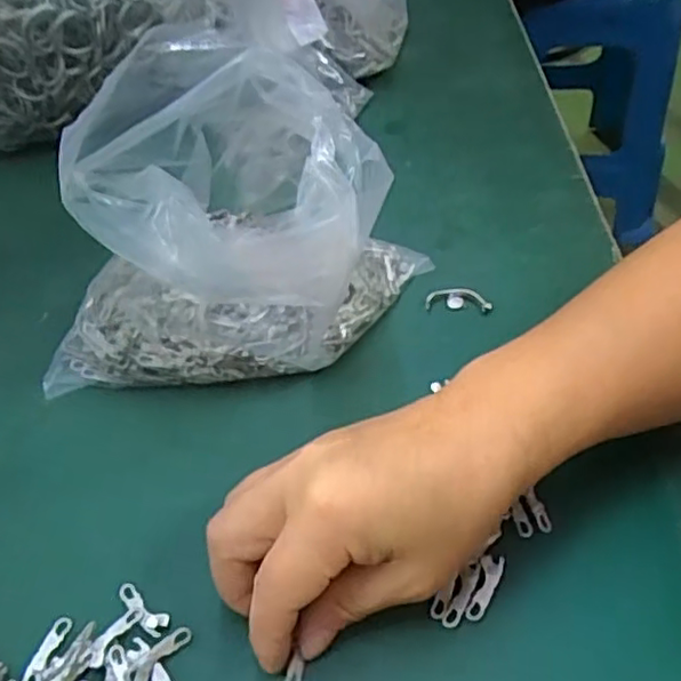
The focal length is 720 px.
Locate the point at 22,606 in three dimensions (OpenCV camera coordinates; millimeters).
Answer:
(-134, 112, 301)

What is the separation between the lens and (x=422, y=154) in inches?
19.50

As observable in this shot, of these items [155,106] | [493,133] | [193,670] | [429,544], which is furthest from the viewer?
[493,133]

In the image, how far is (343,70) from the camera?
0.527 m

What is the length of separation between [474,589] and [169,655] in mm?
124

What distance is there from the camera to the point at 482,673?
27.3cm

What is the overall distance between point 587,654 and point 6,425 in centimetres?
29.2

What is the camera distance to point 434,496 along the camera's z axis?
0.249 m

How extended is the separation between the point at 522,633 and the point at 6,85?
44.4 centimetres

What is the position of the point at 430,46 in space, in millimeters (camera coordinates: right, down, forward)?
(74, -242, 589)

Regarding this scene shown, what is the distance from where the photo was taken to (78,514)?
1.082 feet

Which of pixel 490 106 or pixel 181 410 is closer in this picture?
pixel 181 410

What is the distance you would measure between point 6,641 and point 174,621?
0.225ft

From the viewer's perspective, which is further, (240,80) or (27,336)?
(27,336)

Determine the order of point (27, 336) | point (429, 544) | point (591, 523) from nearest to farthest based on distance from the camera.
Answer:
point (429, 544)
point (591, 523)
point (27, 336)

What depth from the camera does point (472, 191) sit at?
46.4cm

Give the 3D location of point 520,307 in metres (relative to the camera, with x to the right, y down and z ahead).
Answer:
(0.099, -0.018, 0.393)

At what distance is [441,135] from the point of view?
52.1 cm

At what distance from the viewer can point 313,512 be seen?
0.244 m

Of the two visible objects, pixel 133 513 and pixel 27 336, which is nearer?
pixel 133 513

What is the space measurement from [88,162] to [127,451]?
144mm

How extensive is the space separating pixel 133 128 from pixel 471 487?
0.242 metres

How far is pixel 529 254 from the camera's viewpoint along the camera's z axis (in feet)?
1.386
